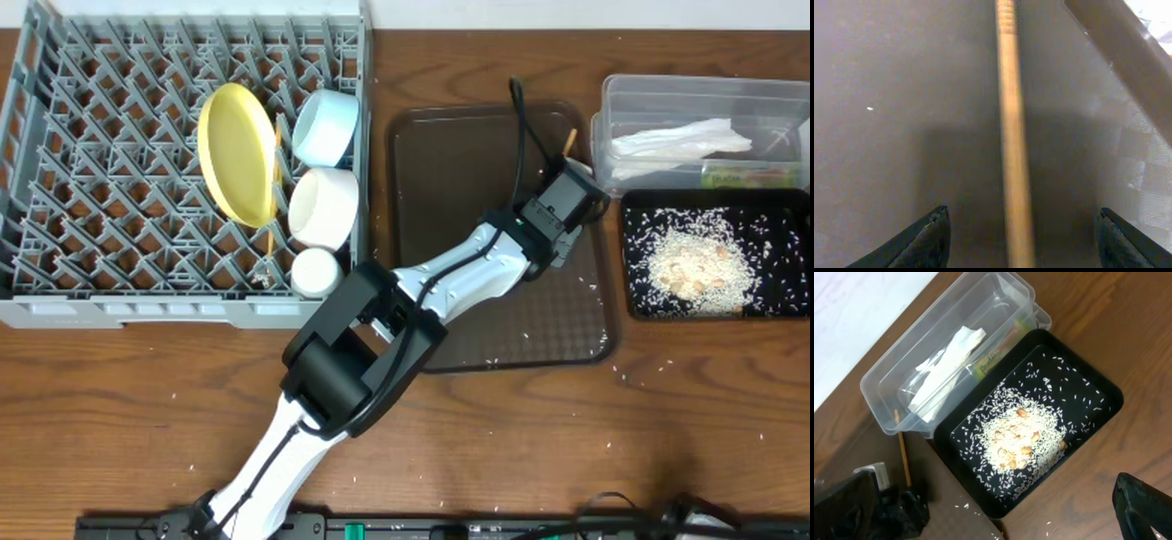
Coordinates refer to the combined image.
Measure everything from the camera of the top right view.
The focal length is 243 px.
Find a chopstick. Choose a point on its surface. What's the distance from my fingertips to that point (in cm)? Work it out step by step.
Where the fingertips would meet: at (1020, 219), depth ≈ 9.5 cm
Chopstick: at (1009, 111), depth ≈ 11.0 cm
Forward = object depth − fingertip depth = 11.0 − 9.5 = 1.5 cm
Right of the fingertips ≈ -0.5 cm
Down from the fingertips ≈ -4.4 cm
Straight-line distance = √(forward² + right² + down²) = √(1.5² + (-0.5)² + (-4.4)²) = 4.7 cm
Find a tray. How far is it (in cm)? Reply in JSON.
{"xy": [871, 88], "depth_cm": 11.8}
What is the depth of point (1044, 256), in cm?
9.8
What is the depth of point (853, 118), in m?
0.116
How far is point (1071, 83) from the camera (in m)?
0.112
